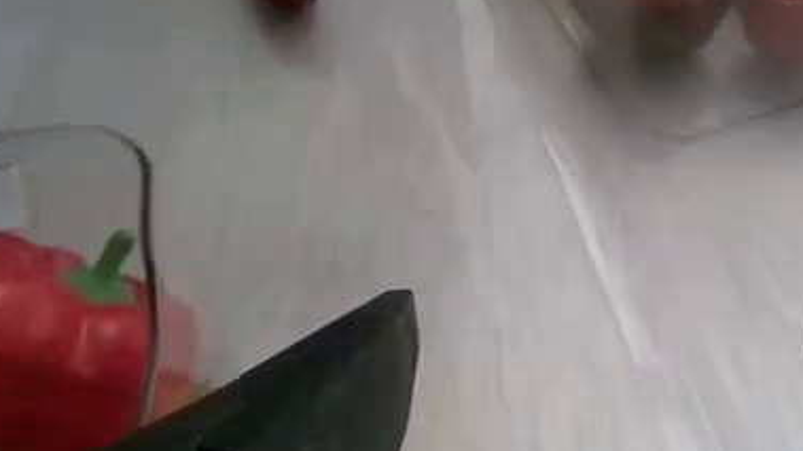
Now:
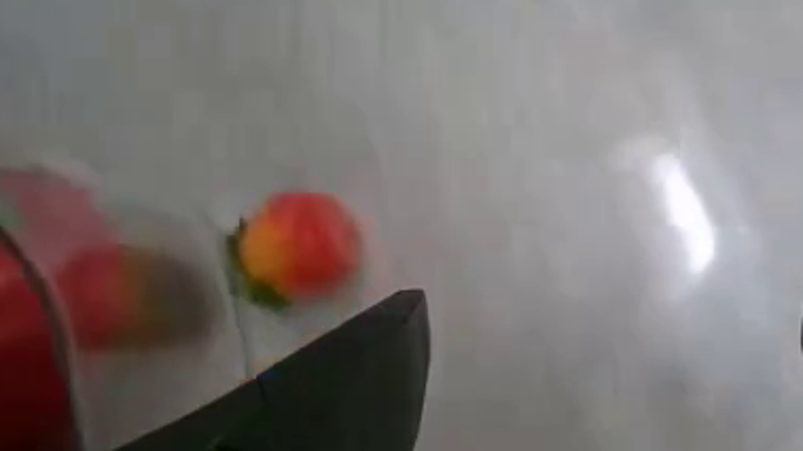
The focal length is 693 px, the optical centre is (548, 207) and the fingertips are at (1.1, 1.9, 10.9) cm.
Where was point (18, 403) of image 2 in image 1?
[92, 439]
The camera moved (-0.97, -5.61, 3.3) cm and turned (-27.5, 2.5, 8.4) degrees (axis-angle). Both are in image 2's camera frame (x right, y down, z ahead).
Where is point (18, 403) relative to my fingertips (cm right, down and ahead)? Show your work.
Match in image 1: (92, 439)
Lens distortion: small
Without the rotation = (92, 439) rotated by (27.5, -2.5, -8.4) degrees = (91, 164)
Disparity in y = 164 − 403 = -239 px
Pixels from centre = 164 − 207 = -43 px
Depth = (focal length × move down − pixels from centre × move ahead) / disparity = (693 × (-5.61) − (-43) × 3.3) / (-239) = (-3887.73 − (-141.9)) / (-239) = -3745.83 / (-239) = 15.7 cm
Right of the camera ≈ -12.2 cm
Down from the camera ≈ 4.5 cm
From the fingertips = (right, down, depth) − fingertips = (-12.2, 4.5, 15.7) − (1.1, 1.9, 10.9) = (-13.3, 2.6, 4.8) cm
Would the fingertips close on that exact spot? no
